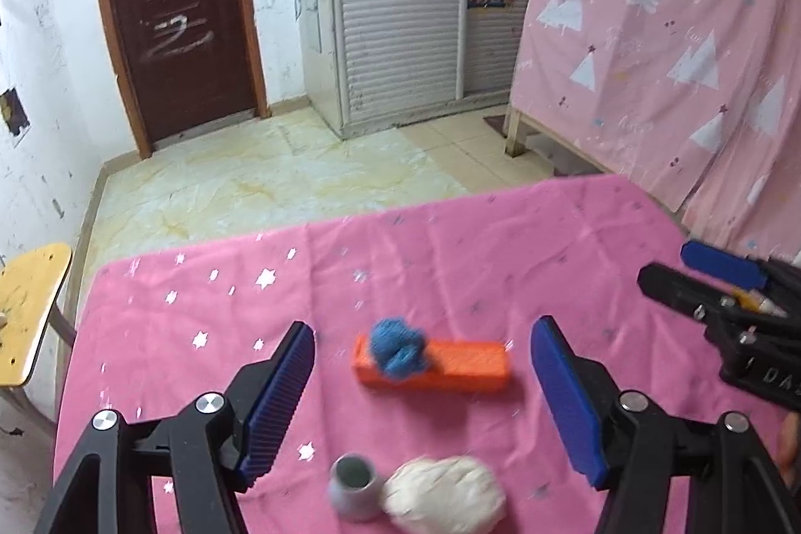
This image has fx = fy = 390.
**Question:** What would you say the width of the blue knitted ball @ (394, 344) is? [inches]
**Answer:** About 1.2 in, judging by the image.

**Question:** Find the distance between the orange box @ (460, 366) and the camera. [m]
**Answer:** It's 0.210 m away.

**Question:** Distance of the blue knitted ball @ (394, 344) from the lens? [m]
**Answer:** The camera is 0.189 m from the blue knitted ball @ (394, 344).

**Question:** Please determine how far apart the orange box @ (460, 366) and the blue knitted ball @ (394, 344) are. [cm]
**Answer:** Roughly 4.7 cm.

